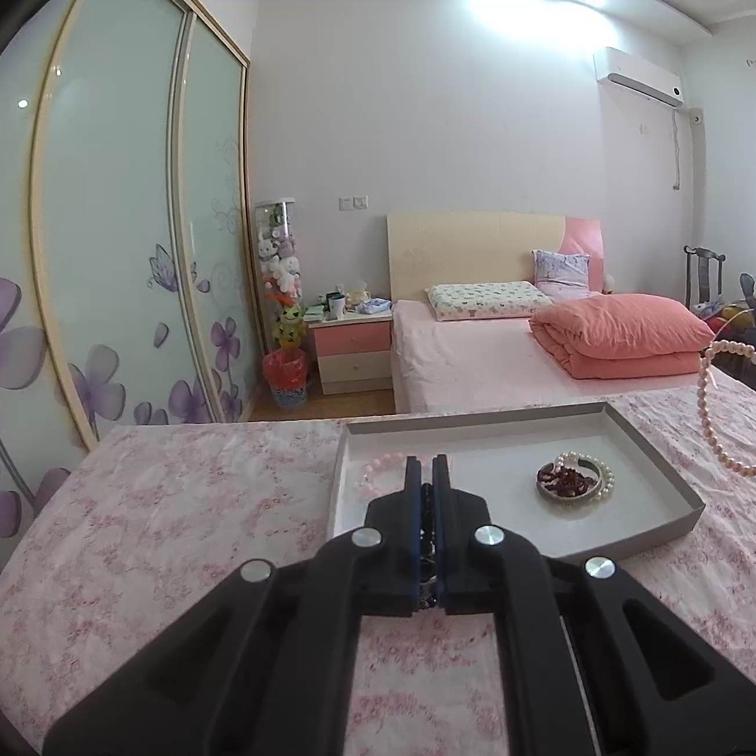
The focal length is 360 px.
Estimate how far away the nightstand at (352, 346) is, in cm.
207.3
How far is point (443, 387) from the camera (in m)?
1.200
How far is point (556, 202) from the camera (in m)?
2.089
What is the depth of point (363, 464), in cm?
36.7
